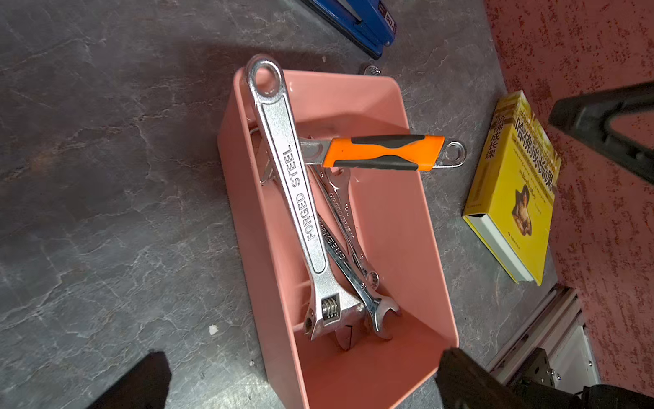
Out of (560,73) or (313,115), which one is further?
(560,73)

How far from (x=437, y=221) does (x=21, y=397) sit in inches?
16.84

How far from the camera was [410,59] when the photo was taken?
425mm

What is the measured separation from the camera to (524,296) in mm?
521

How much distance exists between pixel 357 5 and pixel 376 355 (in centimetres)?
34.3

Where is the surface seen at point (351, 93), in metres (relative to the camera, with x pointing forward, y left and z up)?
(0.245, -0.020, 0.090)

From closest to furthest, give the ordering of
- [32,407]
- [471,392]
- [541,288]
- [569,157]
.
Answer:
[471,392] < [32,407] < [541,288] < [569,157]

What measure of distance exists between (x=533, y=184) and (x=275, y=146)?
1.666 ft

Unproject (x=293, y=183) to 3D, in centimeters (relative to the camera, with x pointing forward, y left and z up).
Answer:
(20.3, 2.5, 1.4)

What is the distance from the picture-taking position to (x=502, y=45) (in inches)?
25.48

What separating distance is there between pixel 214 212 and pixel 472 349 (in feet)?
1.29

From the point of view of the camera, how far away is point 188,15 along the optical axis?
0.789 ft

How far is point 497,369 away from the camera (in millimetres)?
443

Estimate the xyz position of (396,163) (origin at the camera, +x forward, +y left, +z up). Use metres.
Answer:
(0.243, -0.057, 0.033)

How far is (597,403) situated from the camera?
358 mm

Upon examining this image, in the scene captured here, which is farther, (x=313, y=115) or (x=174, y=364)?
(x=313, y=115)

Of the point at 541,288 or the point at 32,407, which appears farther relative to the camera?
the point at 541,288

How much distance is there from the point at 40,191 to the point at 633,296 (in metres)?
0.89

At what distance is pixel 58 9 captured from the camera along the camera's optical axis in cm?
18.6

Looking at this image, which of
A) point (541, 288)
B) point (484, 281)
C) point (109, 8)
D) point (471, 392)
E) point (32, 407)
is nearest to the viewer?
point (471, 392)

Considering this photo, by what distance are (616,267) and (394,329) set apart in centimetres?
57.5

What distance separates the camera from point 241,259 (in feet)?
0.78

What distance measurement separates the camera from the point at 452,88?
480 mm
